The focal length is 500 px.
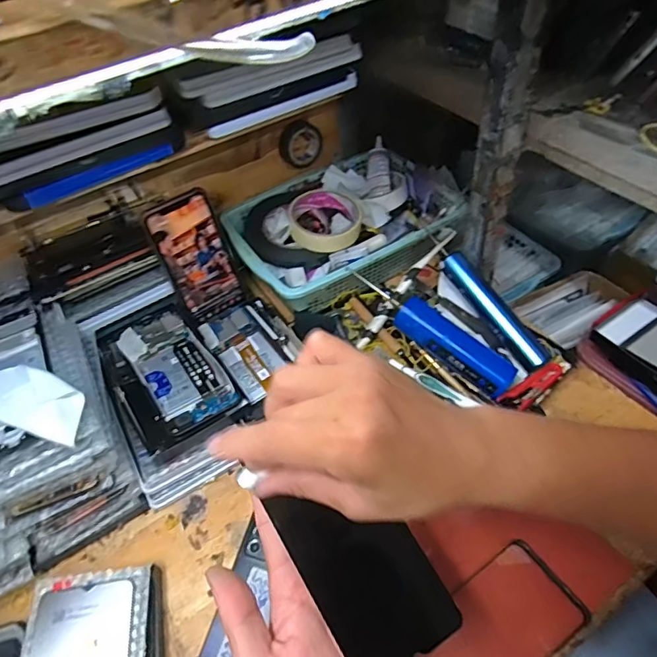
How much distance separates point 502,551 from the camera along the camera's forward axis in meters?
0.406

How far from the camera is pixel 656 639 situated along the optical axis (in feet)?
1.503

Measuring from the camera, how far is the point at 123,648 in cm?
37.0

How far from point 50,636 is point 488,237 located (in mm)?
528

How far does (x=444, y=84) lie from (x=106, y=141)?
331mm

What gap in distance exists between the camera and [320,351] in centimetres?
28.9

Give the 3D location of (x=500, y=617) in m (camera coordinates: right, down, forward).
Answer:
(0.133, 0.223, 0.383)

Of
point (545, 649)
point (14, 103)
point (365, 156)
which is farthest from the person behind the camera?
point (365, 156)

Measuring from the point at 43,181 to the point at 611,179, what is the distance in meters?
0.490

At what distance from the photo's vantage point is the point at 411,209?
692 millimetres

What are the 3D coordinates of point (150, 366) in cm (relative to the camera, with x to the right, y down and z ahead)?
(-18.2, 3.9, 50.8)

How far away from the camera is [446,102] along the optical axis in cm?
51.6

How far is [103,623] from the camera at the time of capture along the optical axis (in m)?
0.379

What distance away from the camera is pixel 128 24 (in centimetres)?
17.6

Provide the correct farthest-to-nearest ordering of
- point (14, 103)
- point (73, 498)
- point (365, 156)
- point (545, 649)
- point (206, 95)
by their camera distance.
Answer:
point (365, 156)
point (206, 95)
point (73, 498)
point (545, 649)
point (14, 103)

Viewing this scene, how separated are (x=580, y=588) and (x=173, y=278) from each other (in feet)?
1.553

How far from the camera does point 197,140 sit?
50.8cm

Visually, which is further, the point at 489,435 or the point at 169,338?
the point at 169,338

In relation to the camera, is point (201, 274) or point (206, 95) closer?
point (206, 95)

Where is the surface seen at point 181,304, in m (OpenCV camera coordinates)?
(-0.169, -0.028, 0.569)

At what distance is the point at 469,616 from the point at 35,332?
1.444ft

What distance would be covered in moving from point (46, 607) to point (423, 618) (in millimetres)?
298
